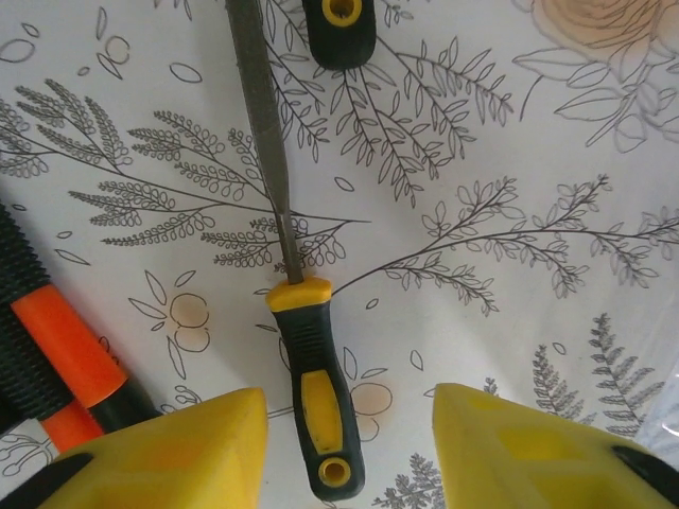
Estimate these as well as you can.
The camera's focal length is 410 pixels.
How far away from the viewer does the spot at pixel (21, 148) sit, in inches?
4.0 inches
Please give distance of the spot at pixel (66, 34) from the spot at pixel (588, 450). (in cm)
13.6 centimeters
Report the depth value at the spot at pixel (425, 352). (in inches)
4.7 inches
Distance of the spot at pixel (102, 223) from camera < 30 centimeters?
yes
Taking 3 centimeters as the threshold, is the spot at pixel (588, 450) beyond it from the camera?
yes
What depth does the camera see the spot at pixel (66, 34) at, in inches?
3.8 inches
